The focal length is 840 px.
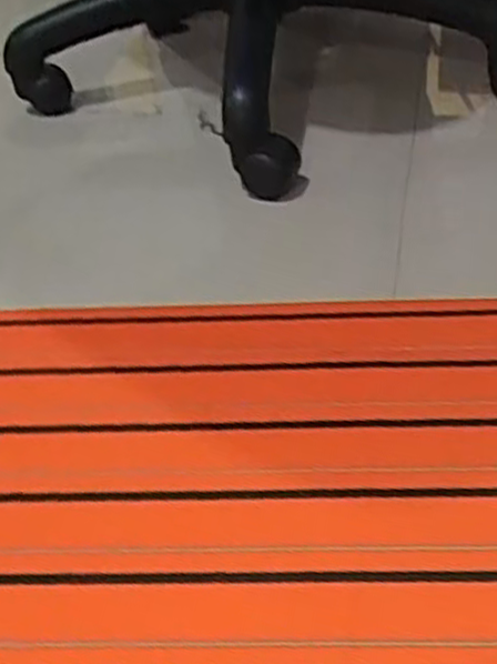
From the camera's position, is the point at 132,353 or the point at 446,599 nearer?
the point at 446,599

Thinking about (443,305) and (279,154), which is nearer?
(443,305)

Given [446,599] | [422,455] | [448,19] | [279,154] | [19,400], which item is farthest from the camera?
[448,19]

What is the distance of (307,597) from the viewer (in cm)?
47.2

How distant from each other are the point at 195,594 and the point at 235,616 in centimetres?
2.6

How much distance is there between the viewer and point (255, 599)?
1.564 ft

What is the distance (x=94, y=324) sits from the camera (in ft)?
2.264

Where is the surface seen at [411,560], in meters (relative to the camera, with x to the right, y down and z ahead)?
(0.095, 0.134, 0.490)

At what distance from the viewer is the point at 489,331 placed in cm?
64.4

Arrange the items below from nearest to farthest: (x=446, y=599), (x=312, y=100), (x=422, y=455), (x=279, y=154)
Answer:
(x=446, y=599) → (x=422, y=455) → (x=279, y=154) → (x=312, y=100)

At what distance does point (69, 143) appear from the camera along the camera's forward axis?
1036mm

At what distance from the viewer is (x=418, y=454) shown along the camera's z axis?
1.793ft

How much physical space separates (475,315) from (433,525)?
0.210 m

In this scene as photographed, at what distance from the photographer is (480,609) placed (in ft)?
1.501

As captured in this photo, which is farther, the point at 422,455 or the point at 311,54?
the point at 311,54

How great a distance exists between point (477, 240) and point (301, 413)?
1.537 ft

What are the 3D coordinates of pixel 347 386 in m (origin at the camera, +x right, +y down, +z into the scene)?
(0.072, 0.040, 0.609)

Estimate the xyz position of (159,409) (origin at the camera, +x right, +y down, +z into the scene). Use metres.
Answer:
(-0.063, 0.055, 0.611)

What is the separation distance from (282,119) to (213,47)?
6.30 inches

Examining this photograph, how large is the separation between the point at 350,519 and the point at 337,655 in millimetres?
91

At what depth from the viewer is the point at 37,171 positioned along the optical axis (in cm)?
107.1

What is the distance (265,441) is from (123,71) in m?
0.722

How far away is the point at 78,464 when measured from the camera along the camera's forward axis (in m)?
0.576
